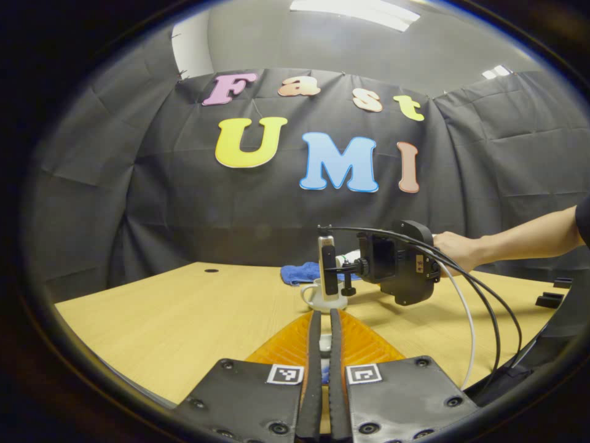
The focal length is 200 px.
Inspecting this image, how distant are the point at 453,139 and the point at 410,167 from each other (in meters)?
0.45

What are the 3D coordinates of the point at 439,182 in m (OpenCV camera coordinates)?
(0.792, -0.260, 0.875)

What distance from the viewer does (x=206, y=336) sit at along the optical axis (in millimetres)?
258

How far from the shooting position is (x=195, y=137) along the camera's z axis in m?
0.85

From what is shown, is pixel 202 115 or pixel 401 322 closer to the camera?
pixel 401 322

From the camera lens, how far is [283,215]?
87.4cm

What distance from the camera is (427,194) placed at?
2.987 feet

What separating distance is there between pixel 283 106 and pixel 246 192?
22.08 inches

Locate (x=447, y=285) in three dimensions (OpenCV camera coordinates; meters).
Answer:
(0.469, 0.229, 0.453)

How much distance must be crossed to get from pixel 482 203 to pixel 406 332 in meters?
0.93

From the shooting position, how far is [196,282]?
57.0cm

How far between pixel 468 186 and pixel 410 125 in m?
0.55

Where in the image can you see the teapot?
[321, 295]

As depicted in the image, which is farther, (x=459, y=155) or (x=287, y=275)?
(x=459, y=155)

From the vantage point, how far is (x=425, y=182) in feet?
2.99

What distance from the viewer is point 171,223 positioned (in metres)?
0.85

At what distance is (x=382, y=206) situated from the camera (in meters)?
0.88

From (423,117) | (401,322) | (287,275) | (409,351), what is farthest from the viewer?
(423,117)
